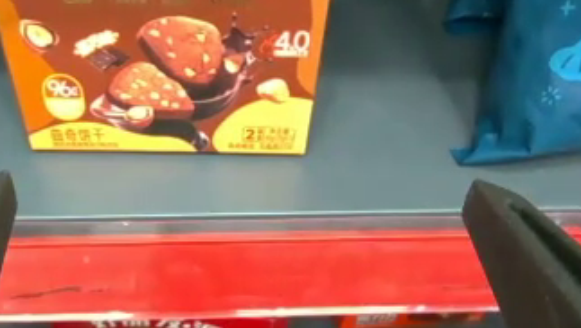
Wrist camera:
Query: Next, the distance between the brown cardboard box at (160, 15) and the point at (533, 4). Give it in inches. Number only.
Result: 6.4
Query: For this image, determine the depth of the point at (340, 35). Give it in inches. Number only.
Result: 14.8
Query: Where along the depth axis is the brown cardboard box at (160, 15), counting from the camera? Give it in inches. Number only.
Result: 9.2
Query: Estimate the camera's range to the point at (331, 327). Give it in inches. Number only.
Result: 25.9
